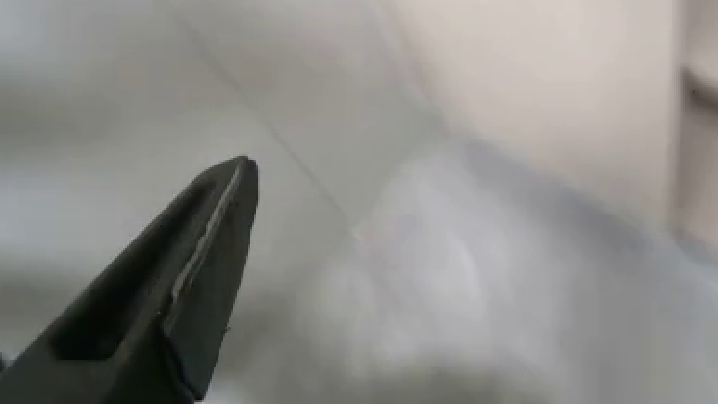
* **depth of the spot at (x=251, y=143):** 826 millimeters.
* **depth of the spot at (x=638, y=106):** 556 millimeters.
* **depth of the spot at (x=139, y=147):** 742 millimeters.
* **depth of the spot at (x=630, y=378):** 794 millimeters.
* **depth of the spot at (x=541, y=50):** 607 millimeters.
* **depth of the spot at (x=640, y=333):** 813 millimeters.
